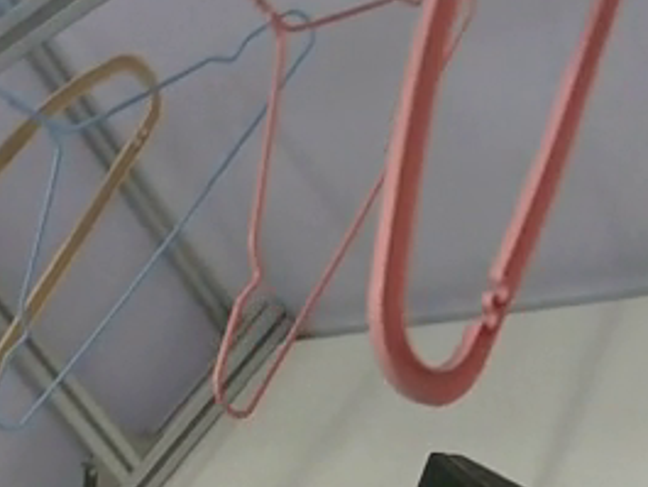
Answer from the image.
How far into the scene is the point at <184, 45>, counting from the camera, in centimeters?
Around 102.9 centimeters.
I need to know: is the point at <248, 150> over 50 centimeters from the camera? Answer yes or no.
Yes.
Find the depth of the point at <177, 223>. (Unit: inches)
Around 47.5 inches.
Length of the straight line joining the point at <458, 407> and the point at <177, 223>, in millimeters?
Around 467 millimeters.
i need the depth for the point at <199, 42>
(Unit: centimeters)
Around 101.6 centimeters.
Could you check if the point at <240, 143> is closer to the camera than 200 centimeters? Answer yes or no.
Yes.
